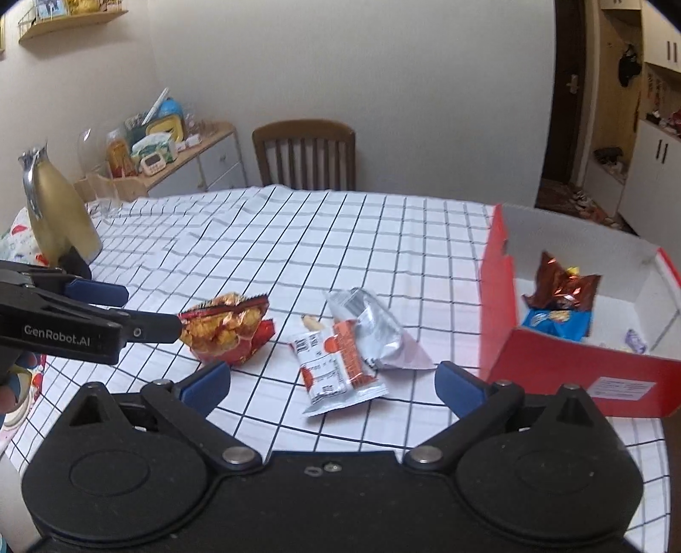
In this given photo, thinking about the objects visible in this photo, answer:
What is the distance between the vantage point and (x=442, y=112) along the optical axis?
39.41 inches

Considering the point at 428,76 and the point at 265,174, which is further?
the point at 265,174

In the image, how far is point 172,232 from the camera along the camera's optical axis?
22.41 inches

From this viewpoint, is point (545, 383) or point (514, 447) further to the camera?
point (545, 383)

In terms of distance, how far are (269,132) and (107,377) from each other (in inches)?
43.73

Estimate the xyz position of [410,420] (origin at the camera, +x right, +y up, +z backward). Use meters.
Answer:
(0.070, -0.118, -0.267)

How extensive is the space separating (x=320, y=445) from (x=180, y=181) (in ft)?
3.053

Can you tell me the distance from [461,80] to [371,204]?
79.2cm

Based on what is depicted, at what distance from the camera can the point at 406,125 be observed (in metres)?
1.067

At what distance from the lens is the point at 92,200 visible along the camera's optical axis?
66.5 centimetres

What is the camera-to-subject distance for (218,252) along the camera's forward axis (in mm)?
496

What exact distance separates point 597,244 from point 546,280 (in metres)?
0.112

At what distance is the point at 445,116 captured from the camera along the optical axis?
1.009 metres

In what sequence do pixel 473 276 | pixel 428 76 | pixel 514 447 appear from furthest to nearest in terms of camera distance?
1. pixel 428 76
2. pixel 473 276
3. pixel 514 447

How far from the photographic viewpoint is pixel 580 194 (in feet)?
6.769

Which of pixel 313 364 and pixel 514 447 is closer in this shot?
pixel 514 447

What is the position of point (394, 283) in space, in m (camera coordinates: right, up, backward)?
(0.079, 0.009, -0.408)

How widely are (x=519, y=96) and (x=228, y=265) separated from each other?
117.3 cm

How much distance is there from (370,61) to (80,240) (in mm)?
1066

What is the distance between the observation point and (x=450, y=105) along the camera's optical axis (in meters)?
0.976

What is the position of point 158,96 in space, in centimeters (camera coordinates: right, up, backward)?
(-77.8, 86.3, -105.3)

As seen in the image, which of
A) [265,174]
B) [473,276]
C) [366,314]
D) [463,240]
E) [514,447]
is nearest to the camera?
[514,447]

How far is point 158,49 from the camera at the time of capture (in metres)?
0.926
